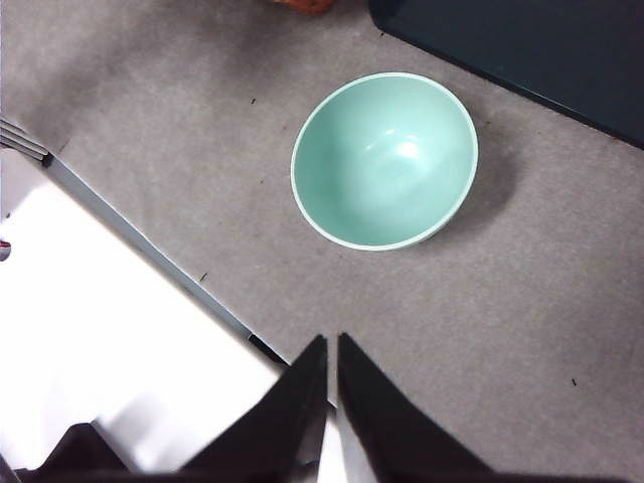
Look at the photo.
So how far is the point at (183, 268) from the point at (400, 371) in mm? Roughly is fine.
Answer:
About 196 millimetres, straight-line.
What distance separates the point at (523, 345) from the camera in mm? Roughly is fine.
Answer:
285 millimetres, roughly.
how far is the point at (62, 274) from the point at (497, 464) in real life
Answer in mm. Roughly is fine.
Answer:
The distance is about 390 millimetres.
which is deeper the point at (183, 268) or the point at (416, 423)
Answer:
the point at (183, 268)
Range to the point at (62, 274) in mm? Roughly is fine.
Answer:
Roughly 420 millimetres from the viewpoint.
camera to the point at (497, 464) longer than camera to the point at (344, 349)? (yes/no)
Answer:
Yes.
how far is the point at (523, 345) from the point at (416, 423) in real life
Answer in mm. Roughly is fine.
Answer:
Around 236 millimetres, point to point.
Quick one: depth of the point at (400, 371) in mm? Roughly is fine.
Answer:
Roughly 305 millimetres.
